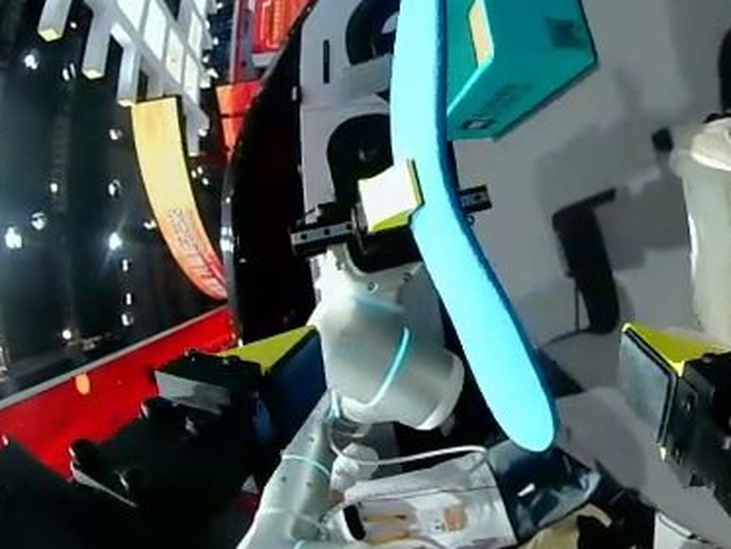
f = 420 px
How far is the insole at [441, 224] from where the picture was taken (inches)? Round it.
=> 7
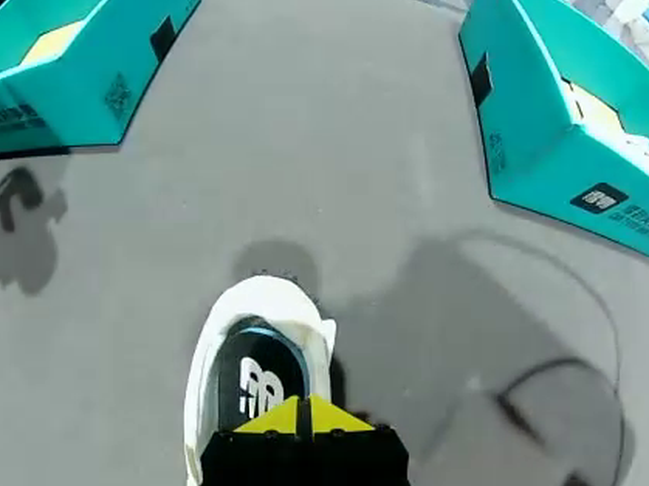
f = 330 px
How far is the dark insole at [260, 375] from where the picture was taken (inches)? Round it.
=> 7
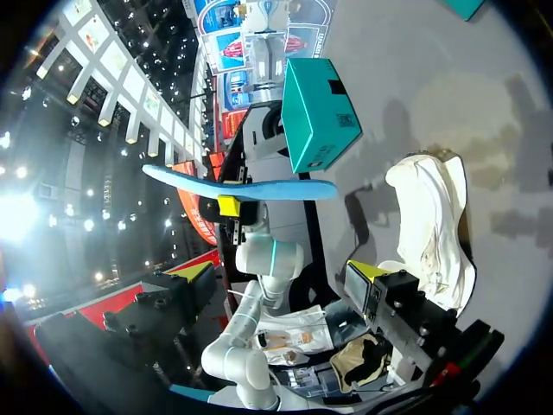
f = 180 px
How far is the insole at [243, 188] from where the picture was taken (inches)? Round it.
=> 8
